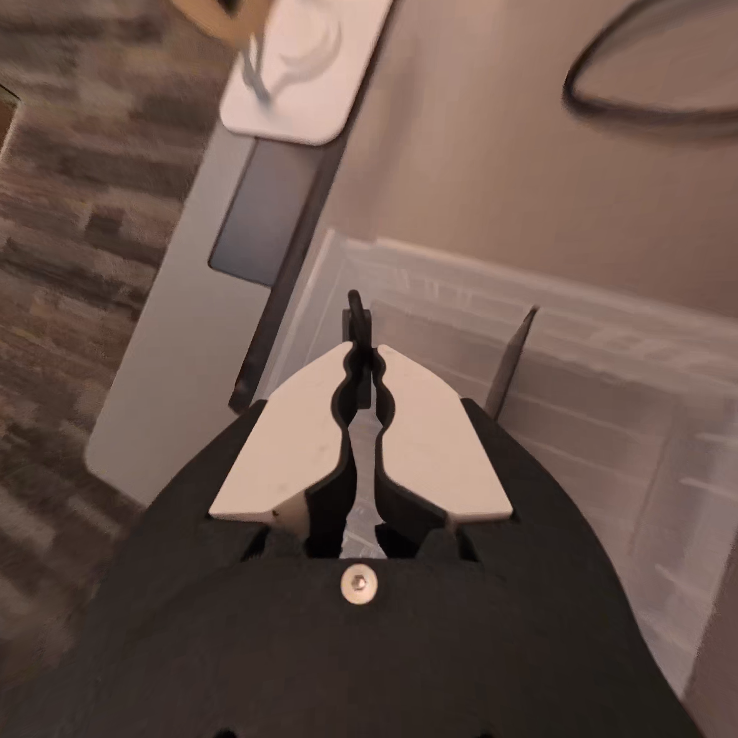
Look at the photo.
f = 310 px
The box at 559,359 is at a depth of 26.0 centimetres.
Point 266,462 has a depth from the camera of 7.5 centimetres.
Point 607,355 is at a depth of 22.6 centimetres.
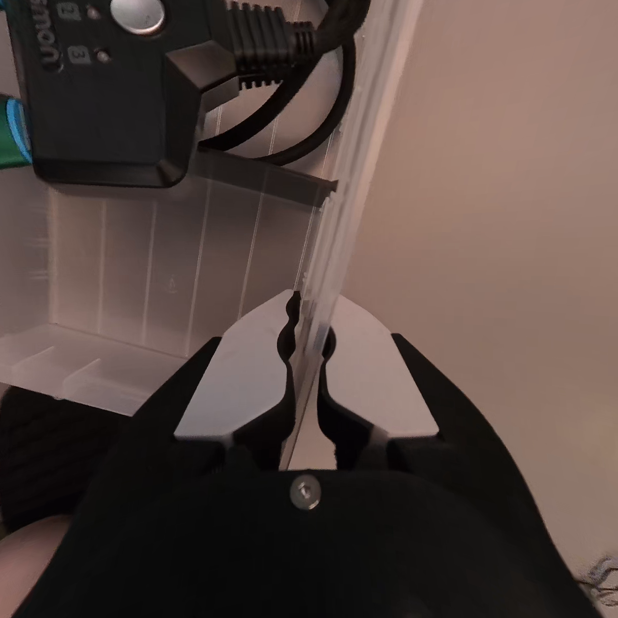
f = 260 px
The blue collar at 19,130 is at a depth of 7.2 centimetres.
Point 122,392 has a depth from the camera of 16.8 centimetres.
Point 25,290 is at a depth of 18.3 centimetres.
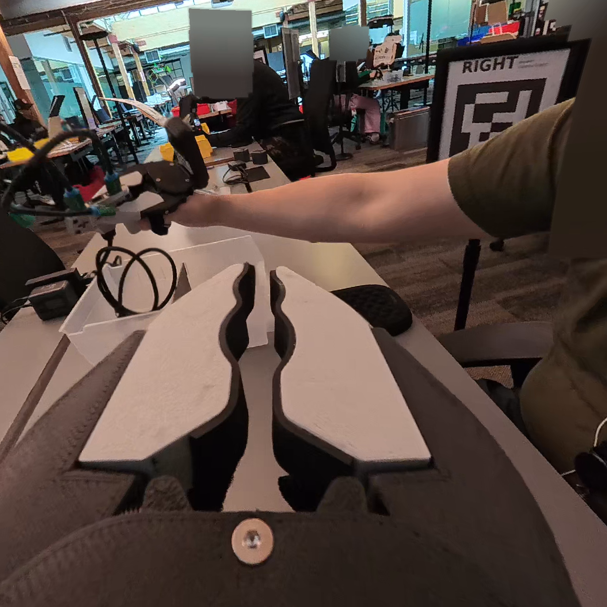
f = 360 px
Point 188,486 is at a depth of 7.1 centimetres.
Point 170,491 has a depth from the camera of 5.7 centimetres.
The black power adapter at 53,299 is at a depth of 66.5 centimetres.
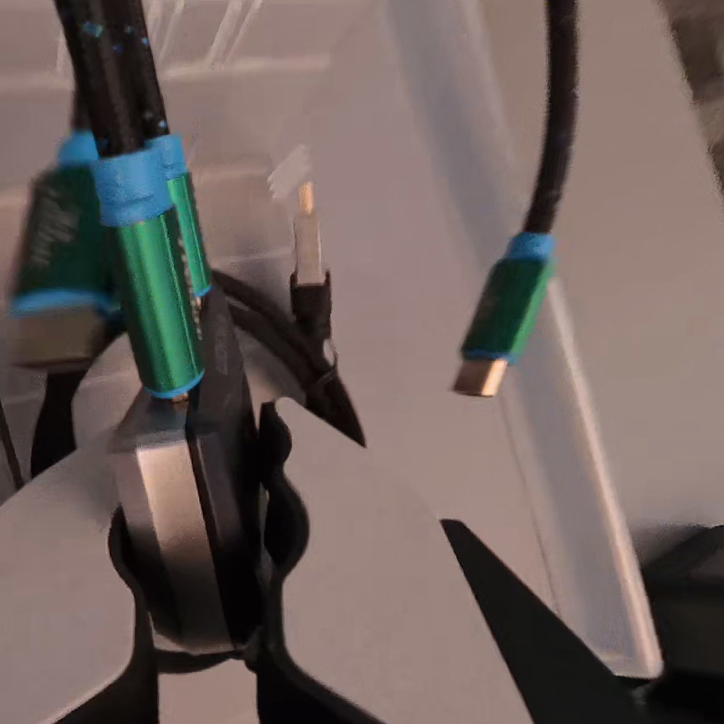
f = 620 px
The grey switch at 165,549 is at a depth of 8.5 centimetres.
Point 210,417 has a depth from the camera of 9.0 centimetres.
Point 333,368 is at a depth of 24.0 centimetres.
